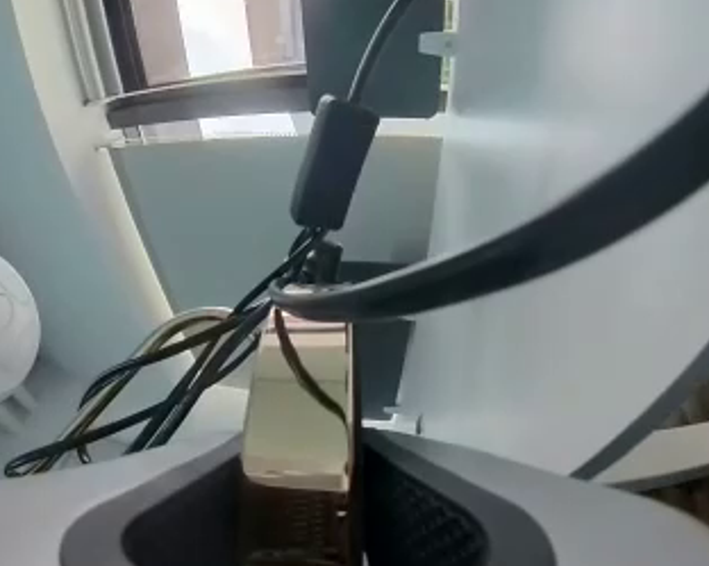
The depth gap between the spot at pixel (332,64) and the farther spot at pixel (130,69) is 317 mm.
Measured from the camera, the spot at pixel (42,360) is 1322 mm away.
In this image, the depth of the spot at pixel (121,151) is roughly 772 mm.
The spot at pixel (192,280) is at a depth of 1027 mm.
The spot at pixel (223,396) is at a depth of 1457 mm.
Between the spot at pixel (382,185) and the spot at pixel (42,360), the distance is 1836 mm.
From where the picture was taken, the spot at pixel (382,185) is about 781 mm away.
